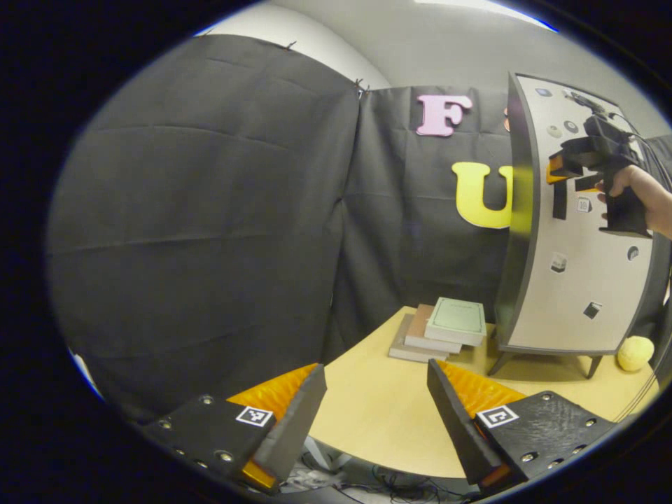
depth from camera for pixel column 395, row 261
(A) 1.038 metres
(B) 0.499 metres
A

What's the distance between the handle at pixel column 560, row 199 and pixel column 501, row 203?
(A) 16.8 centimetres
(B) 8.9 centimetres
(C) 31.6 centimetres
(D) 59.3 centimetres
D

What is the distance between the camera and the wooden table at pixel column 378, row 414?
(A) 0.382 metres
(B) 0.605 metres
A

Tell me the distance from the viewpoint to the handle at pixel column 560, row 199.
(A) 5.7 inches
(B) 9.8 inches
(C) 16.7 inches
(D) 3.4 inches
B

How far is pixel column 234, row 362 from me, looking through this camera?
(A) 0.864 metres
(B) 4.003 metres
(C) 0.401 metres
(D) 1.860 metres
A

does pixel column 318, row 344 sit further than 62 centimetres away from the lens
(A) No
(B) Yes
B

